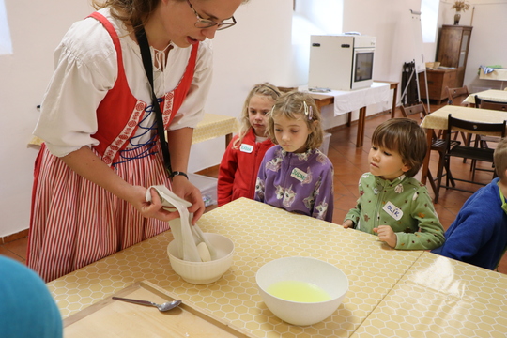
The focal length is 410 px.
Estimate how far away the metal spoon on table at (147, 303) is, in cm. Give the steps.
Endpoints: (112, 298), (181, 303)
Actual size ≈ 14.7 cm
Size in the image = sqrt((181 - 112)^2 + (303 - 298)^2) = 69 px
Depth = focal length * actual size / size in the image = 410 * 14.7 / 69 = 87.3 cm
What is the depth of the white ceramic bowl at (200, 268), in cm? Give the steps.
Endpoints: (167, 254), (233, 254)
Actual size ≈ 15.6 cm
Size in the image = 233 - 167 = 66 px
Depth = focal length * actual size / size in the image = 410 * 15.6 / 66 = 96.9 cm
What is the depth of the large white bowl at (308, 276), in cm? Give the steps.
Endpoints: (256, 284), (348, 284)
Actual size ≈ 21.0 cm
Size in the image = 348 - 256 = 92 px
Depth = focal length * actual size / size in the image = 410 * 21.0 / 92 = 93.6 cm
